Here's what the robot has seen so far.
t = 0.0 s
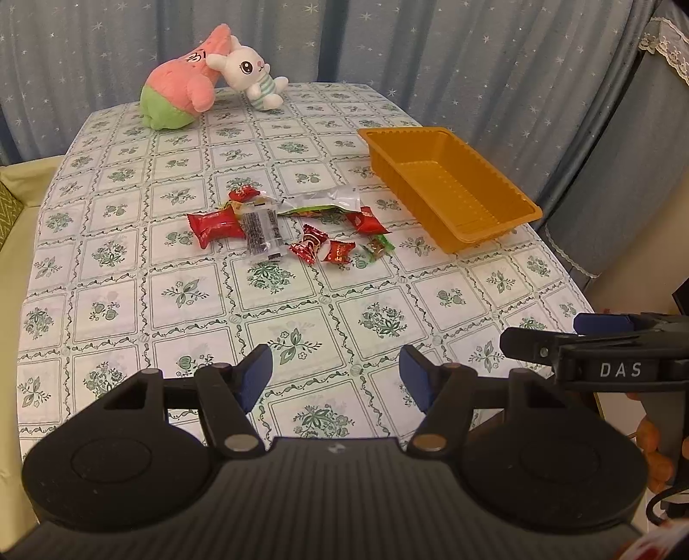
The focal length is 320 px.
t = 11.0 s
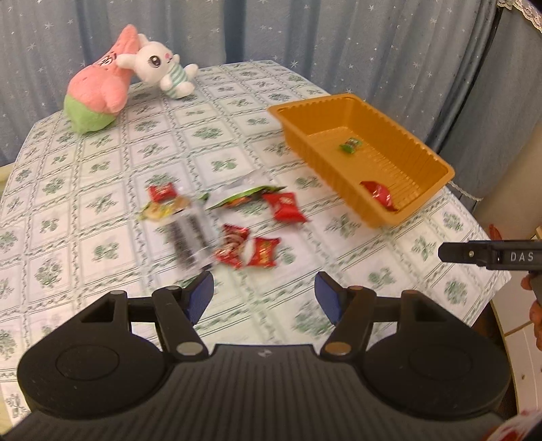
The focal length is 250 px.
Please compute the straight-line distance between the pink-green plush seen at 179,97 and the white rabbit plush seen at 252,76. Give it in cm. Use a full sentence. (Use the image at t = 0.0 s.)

The distance from the pink-green plush seen at 179,97 to the white rabbit plush seen at 252,76 is 15.9 cm.

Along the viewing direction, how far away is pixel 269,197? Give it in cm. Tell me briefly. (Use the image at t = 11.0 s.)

The distance between the lens and pixel 269,197 is 33.5 cm.

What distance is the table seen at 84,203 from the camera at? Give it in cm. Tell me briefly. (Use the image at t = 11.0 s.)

The depth of the table seen at 84,203 is 32.1 cm.

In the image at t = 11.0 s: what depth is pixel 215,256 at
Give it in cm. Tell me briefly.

The z-distance from the camera to pixel 215,256 is 27.5 cm.

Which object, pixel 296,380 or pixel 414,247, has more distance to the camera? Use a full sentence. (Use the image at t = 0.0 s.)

Of pixel 296,380 and pixel 414,247, the one sitting further away is pixel 414,247.

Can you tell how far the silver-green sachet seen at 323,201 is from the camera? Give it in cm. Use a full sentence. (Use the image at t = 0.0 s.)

The camera is separated from the silver-green sachet seen at 323,201 by 42.5 cm.

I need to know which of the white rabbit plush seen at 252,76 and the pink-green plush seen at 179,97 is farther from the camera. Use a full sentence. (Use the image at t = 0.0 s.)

Given the white rabbit plush seen at 252,76 and the pink-green plush seen at 179,97, the farther one from the lens is the white rabbit plush.

